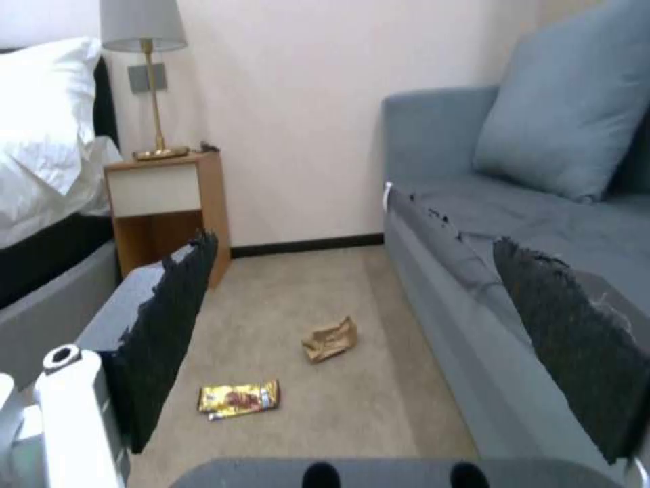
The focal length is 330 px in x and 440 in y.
I need to know if point (x=523, y=63) is closer than 2300 mm to the camera. True or false? -> true
I need to know if point (x=342, y=37) is closer than 940 mm to the camera. True or false? -> false
I need to know if point (x=372, y=414) is closer than 2000 mm to the camera. True or false? -> true
I need to know if point (x=95, y=44) is closer than 3000 mm to the camera. True or false? -> true
I need to know if point (x=84, y=179) is closer than 3000 mm to the camera. True or false? -> true
I need to know if point (x=544, y=49) is closer than 460 mm to the camera. True or false? -> false
Point (x=95, y=44) is how far from point (x=372, y=414)? -> 1696 mm
